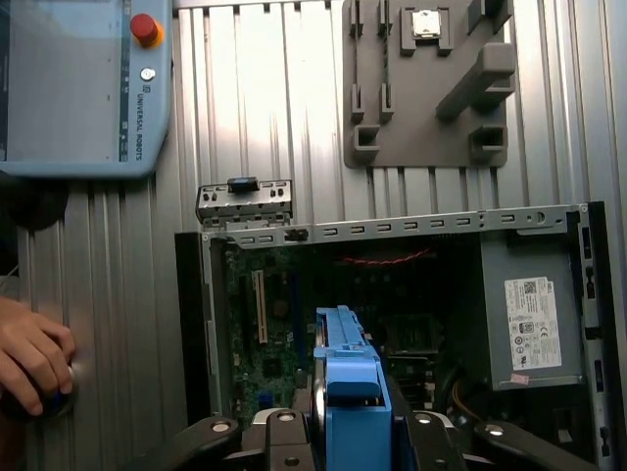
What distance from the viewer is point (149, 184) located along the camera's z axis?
493 millimetres

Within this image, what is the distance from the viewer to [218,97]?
498mm

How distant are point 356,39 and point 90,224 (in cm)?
41.3

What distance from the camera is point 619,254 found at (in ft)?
1.611

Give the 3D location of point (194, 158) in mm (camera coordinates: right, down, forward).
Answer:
(-152, -105, 495)

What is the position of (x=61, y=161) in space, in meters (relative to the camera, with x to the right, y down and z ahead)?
(-0.304, -0.095, 0.462)

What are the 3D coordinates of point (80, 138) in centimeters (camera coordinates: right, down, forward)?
(-28.1, -12.3, 46.4)

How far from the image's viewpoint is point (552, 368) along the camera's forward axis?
13.03 inches

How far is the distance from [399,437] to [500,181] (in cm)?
45.3

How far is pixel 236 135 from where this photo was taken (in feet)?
1.627

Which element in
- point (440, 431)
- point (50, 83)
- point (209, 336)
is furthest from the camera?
point (50, 83)

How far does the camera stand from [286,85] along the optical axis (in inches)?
19.63

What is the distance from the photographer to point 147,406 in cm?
48.5

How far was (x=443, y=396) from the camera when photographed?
461mm

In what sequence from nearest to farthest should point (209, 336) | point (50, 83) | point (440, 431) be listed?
point (440, 431), point (209, 336), point (50, 83)

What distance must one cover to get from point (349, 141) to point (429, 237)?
0.204 m

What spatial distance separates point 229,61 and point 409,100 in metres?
0.238

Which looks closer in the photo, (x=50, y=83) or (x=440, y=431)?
(x=440, y=431)

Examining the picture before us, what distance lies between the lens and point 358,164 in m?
0.491

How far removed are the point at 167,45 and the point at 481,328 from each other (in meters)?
0.471

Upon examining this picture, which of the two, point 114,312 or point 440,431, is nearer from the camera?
point 440,431

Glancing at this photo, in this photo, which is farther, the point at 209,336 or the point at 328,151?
the point at 328,151

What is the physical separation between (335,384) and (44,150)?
1.640 ft
